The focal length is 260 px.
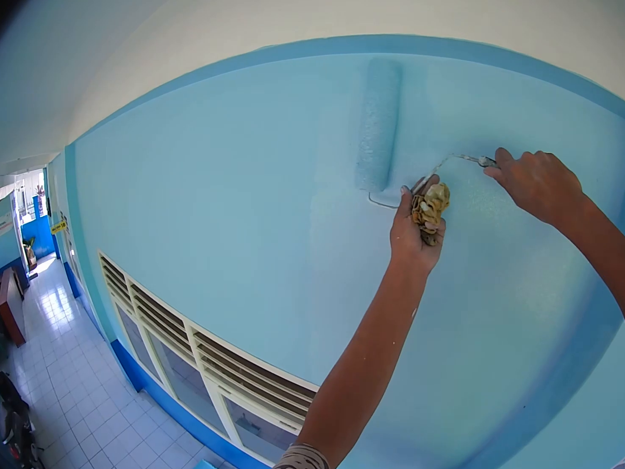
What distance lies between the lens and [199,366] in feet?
3.591

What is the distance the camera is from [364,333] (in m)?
0.306

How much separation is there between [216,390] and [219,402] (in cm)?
13.8

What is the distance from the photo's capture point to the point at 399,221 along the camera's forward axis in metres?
0.356

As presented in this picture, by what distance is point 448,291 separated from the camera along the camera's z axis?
47.0cm

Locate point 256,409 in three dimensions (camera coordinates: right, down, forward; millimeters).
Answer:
(-281, 785, 978)

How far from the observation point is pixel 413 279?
0.319 m

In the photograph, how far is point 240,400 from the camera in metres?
1.009

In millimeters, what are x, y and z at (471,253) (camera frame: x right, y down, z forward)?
(300, 34, 430)

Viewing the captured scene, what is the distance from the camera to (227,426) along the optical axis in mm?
1261

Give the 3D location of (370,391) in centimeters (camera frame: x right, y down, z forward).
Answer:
(6.9, 19.7, 27.8)

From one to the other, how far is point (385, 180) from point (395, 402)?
1.899ft

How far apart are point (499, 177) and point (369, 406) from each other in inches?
13.58

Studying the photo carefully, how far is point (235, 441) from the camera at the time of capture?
1334mm

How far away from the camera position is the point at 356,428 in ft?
0.880
